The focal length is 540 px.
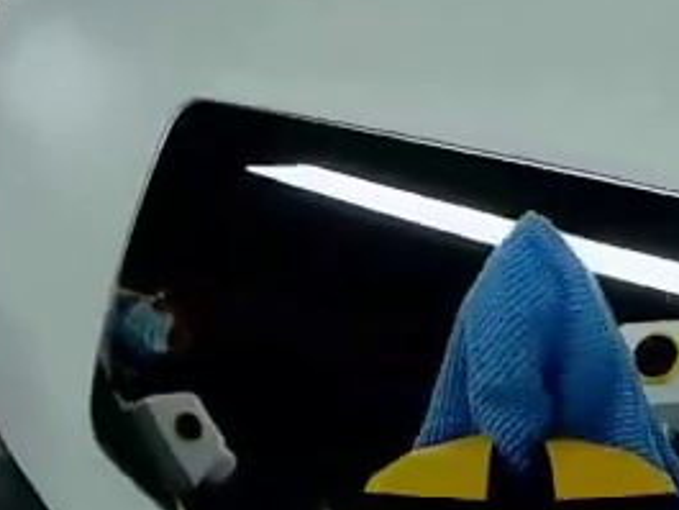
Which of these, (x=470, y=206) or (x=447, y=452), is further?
(x=470, y=206)

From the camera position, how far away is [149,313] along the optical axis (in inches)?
8.31

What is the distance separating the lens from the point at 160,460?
0.643 ft

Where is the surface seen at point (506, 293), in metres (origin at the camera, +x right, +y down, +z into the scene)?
(0.033, 0.008, 0.106)

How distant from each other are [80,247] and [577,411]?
0.803ft

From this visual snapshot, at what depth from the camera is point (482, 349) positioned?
0.10 meters

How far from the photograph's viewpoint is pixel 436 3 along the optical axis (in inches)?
6.72

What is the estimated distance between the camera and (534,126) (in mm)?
143

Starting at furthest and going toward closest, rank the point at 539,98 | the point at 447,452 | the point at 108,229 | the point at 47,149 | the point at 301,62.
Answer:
the point at 47,149 → the point at 108,229 → the point at 301,62 → the point at 539,98 → the point at 447,452

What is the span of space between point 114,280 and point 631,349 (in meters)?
0.21

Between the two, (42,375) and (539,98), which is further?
(42,375)

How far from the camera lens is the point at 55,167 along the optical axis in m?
0.29

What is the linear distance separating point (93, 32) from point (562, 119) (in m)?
0.31

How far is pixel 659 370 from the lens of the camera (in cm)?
10.9

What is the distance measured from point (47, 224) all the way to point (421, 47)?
9.42 inches

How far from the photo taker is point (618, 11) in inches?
5.34

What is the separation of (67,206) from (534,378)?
264 millimetres

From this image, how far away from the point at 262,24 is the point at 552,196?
0.15m

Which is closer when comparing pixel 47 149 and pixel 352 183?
pixel 352 183

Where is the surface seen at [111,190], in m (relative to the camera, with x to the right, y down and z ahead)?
(-0.115, -0.028, 0.250)

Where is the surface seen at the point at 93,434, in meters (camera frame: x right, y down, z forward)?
(-0.120, 0.084, 0.226)

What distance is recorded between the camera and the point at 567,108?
139 mm

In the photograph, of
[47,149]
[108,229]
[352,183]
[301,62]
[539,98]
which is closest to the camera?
[539,98]
